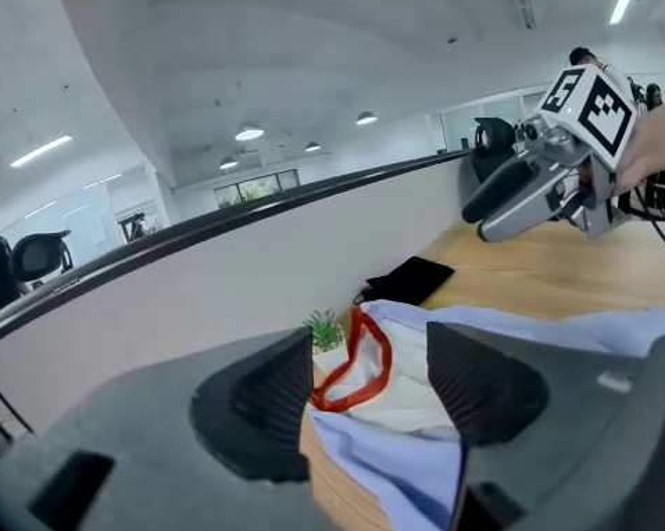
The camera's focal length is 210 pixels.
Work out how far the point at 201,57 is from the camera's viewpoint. about 2014 millimetres
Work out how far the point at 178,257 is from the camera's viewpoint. about 255 millimetres
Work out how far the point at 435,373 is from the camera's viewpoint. about 88 millimetres
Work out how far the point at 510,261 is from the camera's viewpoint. about 384 millimetres
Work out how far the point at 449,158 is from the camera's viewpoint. about 613 millimetres
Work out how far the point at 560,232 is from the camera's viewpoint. about 379 millimetres
